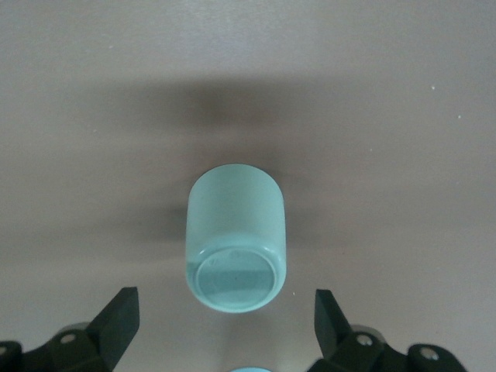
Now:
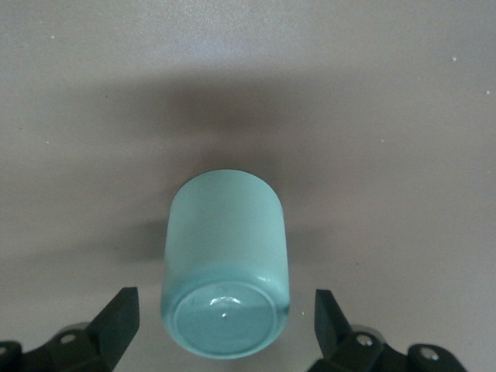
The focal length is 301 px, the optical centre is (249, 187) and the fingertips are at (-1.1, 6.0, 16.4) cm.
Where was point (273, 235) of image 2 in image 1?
[275, 218]
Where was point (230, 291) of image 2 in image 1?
[241, 256]
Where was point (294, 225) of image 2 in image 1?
[292, 213]
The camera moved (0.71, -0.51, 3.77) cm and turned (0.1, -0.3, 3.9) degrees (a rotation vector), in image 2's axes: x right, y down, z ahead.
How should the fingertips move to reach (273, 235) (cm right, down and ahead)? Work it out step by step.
Same point in image 1: (275, 218)
Lens distortion: small
Corrected for the turn = (275, 218) rotated by (-0.1, 0.3, -3.9) degrees = (279, 217)
Shift in y = 217 − 235 = -18 px
Pixels from centre = 217 − 187 = 30 px
Depth = (focal length × move down − pixels from centre × move ahead) ÷ shift = (301 × (-0.51) − 30 × 3.77) ÷ (-18) = (-153.51 − 113.1) ÷ (-18) = -266.61 ÷ (-18) = 14.8 cm
Right of the camera = (x − centre x) × depth ÷ focal length = (273 − 249) × 14.8 ÷ 301 = 1.2 cm
Down from the camera = (y − centre y) × depth ÷ focal length = (235 − 187) × 14.8 ÷ 301 = 2.4 cm
Offset = (right, down, depth) − fingertips = (1.2, 2.4, 14.8) − (-1.1, 6.0, 16.4) = (2.3, -3.6, -1.6) cm
Between the fingers? no
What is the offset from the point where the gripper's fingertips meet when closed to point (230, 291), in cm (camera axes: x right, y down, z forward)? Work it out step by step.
Same point in image 1: (241, 256)
Lens distortion: small
Corrected for the turn = (241, 256) rotated by (-0.1, 0.3, -3.9) degrees = (247, 257)
Shift in y = 257 − 291 = -34 px
Pixels from centre = 257 − 187 = 70 px
Depth = (focal length × move down − pixels from centre × move ahead) ÷ shift = (301 × (-0.51) − 70 × 3.77) ÷ (-34) = (-153.51 − 263.9) ÷ (-34) = -417.41 ÷ (-34) = 12.3 cm
Right of the camera = (x − centre x) × depth ÷ focal length = (230 − 249) × 12.3 ÷ 301 = -0.8 cm
Down from the camera = (y − centre y) × depth ÷ focal length = (291 − 187) × 12.3 ÷ 301 = 4.2 cm
Offset = (right, down, depth) − fingertips = (-0.8, 4.2, 12.3) − (-1.1, 6.0, 16.4) = (0.3, -1.8, -4.1) cm
Between the fingers? no
